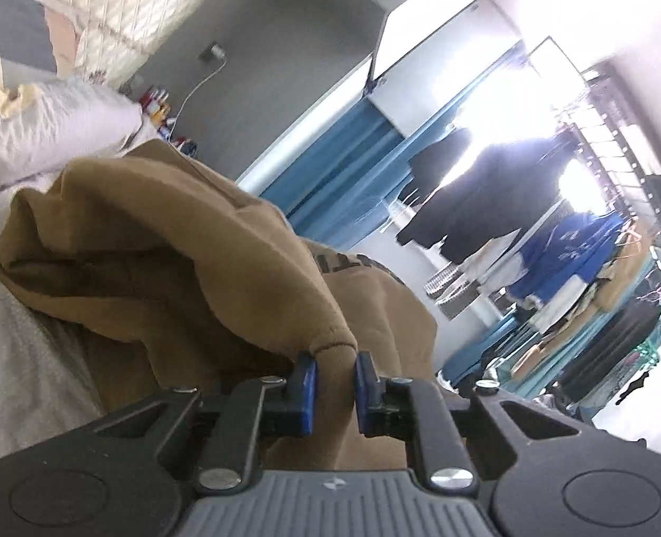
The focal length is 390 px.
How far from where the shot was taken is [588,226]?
1.655 m

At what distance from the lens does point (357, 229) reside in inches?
73.25

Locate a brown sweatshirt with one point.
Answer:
(190, 256)

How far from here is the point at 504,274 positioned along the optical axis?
1.921 metres

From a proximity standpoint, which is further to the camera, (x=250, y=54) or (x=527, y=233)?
(x=527, y=233)

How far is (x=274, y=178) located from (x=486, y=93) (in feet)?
4.887

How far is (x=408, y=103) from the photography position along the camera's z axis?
232.1cm

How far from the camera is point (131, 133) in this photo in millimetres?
768

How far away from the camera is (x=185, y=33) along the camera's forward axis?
118.2cm

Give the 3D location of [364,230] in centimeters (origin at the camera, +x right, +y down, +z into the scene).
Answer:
(16.6, -18.6, 192.3)

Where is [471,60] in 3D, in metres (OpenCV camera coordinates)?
(0.933, -1.393, 2.274)

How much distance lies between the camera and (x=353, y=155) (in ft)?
8.009

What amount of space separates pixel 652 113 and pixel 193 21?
2445 millimetres

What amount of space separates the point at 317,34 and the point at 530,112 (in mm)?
1502

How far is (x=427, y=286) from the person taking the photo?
243.7 cm

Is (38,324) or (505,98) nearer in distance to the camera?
(38,324)

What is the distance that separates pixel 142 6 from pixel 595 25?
222.3 centimetres

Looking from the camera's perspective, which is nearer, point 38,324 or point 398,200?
point 38,324
